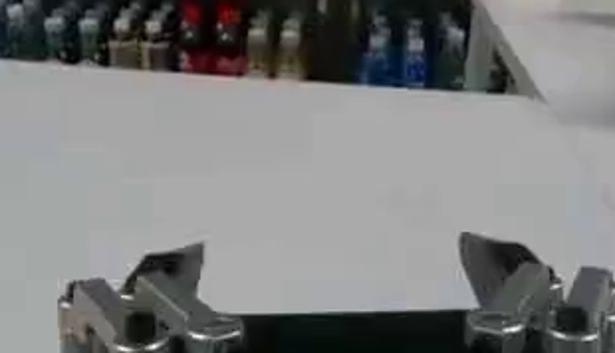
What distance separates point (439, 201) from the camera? Depth: 0.443 m.
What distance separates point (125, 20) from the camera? Depth: 1.366 m.
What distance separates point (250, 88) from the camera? Depth: 0.588 m.
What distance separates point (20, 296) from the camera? Depth: 0.346 m.
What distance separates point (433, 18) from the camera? Depth: 1.456 m.
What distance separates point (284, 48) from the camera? Depth: 1.361 m.
